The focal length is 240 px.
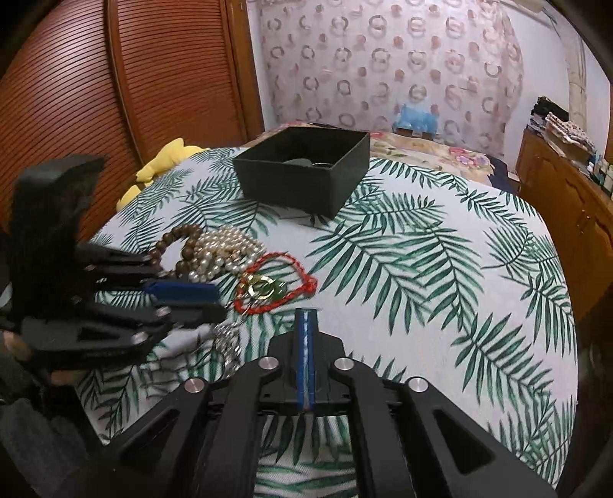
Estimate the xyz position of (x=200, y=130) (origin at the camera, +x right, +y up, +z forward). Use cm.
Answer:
(-54.4, 66.6, 101.5)

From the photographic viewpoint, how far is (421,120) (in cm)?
150.9

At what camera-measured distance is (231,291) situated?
19.2 centimetres

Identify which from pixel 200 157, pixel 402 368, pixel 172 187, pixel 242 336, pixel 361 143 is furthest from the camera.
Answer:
pixel 200 157

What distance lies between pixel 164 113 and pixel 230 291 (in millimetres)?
1075

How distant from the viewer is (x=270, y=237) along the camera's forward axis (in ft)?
0.764

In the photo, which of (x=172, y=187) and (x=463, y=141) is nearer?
(x=172, y=187)

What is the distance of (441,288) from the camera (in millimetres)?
168

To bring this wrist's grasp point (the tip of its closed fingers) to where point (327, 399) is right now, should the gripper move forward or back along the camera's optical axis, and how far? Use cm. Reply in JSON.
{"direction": "back", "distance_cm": 6.2}

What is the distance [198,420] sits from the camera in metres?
0.053

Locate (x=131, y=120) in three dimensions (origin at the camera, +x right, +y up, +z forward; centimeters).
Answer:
(-71.7, 57.0, 64.9)

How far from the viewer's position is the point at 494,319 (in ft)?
0.455

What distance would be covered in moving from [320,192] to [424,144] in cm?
123.9

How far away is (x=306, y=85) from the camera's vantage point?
5.719ft

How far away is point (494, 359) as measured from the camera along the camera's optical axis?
0.386ft

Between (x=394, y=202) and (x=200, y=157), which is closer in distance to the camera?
(x=394, y=202)

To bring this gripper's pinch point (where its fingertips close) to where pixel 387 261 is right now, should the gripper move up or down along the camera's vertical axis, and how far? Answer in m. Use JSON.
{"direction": "up", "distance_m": 0.034}

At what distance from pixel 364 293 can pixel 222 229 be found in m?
0.159

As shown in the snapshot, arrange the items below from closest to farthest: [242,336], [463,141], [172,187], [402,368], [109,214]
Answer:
[402,368]
[242,336]
[172,187]
[109,214]
[463,141]

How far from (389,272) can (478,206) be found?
0.173 m

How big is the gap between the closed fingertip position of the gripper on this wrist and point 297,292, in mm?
55

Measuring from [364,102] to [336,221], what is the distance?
6.541 feet

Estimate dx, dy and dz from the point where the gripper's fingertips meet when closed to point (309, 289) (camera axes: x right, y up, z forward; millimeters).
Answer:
(2, 13, 54)

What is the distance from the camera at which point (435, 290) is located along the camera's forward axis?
0.549 feet

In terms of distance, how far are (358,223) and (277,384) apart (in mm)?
188

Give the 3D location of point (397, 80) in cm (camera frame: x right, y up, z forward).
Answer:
(74.7, 144.9, 141.1)

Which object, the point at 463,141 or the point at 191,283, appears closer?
the point at 191,283
